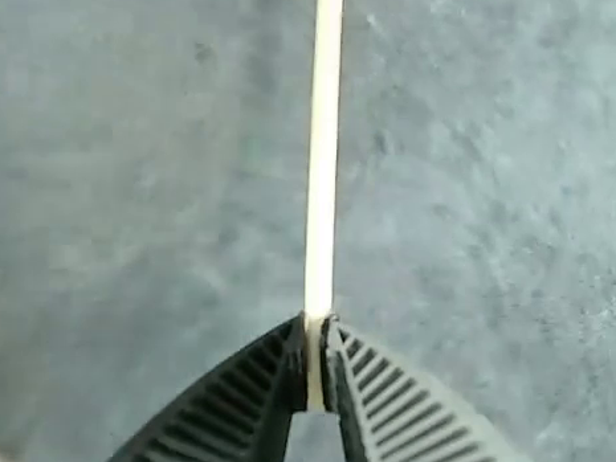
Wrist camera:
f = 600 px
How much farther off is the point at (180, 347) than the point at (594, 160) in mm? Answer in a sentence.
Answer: The offset in depth of the point at (180, 347) relative to the point at (594, 160) is 29 mm.
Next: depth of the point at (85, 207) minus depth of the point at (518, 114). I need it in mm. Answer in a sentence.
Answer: The difference in camera distance, the point at (85, 207) minus the point at (518, 114), is 28 mm.
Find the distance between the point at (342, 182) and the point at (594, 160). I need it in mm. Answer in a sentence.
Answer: Taking depth into account, the point at (342, 182) and the point at (594, 160) are 71 mm apart.
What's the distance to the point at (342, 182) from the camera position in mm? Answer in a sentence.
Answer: The picture puts the point at (342, 182) at a depth of 178 mm.
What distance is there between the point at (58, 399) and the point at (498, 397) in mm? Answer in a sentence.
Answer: The real-world distance between the point at (58, 399) and the point at (498, 397) is approximately 141 mm.
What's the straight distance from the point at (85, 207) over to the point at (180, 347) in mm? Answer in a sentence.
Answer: As the crow flies, the point at (85, 207) to the point at (180, 347) is 53 mm.
